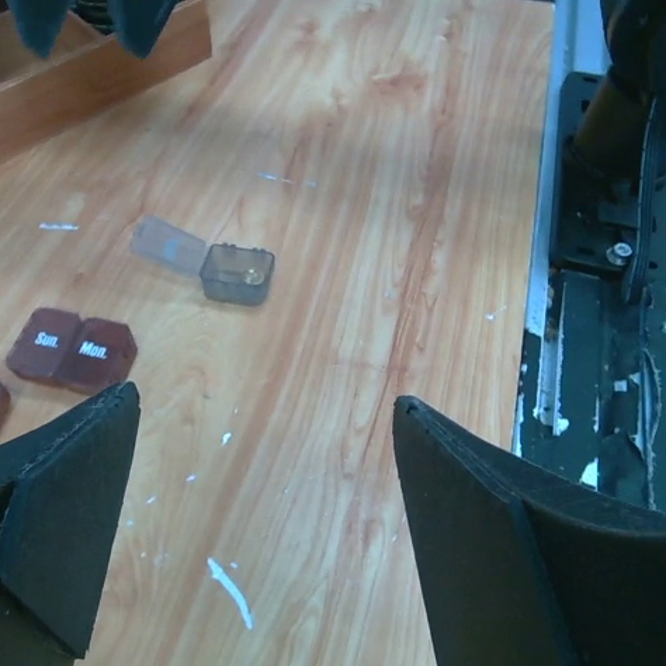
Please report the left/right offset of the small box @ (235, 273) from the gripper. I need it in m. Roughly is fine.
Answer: 0.02 m to the left
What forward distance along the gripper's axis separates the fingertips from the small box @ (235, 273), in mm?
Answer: 143 mm
